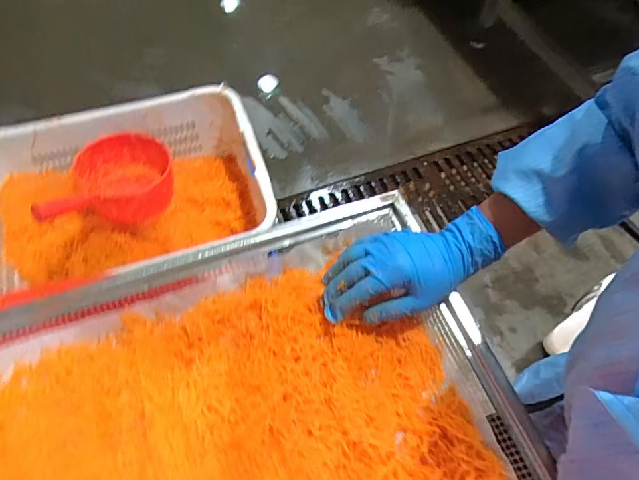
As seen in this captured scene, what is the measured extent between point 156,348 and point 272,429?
148mm

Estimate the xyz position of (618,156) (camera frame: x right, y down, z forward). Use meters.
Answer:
(0.257, -0.072, 0.363)

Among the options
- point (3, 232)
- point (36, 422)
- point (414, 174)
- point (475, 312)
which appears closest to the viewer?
point (36, 422)

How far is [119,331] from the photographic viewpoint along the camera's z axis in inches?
17.84

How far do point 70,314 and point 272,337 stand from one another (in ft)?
0.715

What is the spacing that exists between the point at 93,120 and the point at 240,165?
358 mm

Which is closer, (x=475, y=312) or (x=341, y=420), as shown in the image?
(x=341, y=420)

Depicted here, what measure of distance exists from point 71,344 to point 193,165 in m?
0.710

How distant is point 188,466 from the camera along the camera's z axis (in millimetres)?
403

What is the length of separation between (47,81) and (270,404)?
6.316 feet

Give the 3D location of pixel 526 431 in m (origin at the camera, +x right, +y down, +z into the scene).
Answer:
(0.194, 0.179, 0.396)

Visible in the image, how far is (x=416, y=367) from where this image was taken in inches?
17.56

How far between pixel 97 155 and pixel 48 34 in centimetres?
102.1

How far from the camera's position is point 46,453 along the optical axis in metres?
0.406

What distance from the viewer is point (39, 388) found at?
1.408 feet

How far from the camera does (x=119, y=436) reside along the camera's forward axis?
415mm

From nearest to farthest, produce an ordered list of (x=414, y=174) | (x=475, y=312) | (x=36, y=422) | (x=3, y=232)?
(x=36, y=422) < (x=3, y=232) < (x=475, y=312) < (x=414, y=174)

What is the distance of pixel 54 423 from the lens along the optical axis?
41.8cm

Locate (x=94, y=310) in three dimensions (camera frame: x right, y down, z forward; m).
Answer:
(-0.244, 0.077, 0.458)

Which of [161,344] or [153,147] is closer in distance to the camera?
[161,344]

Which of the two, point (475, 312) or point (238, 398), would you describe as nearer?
point (238, 398)

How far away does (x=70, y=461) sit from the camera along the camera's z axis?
1.322 ft

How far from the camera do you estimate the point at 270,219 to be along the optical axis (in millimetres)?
830
